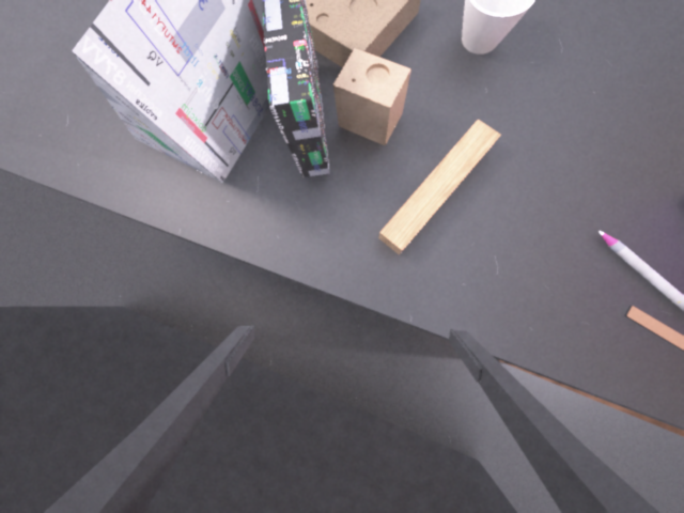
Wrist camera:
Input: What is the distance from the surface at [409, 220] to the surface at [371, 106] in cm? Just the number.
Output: 12
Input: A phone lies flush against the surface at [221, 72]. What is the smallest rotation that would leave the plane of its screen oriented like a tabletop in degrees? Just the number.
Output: 90
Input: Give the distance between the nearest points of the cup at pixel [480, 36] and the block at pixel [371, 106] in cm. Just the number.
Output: 10
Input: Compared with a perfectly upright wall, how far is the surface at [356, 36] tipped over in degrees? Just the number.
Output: 90
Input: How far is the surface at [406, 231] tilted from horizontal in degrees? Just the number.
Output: 0
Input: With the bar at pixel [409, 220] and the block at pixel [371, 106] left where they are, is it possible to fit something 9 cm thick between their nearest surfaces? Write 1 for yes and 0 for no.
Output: 0
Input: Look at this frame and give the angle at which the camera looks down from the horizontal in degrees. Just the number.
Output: 79
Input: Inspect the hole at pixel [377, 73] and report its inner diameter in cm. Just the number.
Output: 2
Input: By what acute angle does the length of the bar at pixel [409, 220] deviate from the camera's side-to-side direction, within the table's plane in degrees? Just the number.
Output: 49
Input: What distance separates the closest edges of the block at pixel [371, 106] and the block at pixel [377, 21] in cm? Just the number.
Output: 2
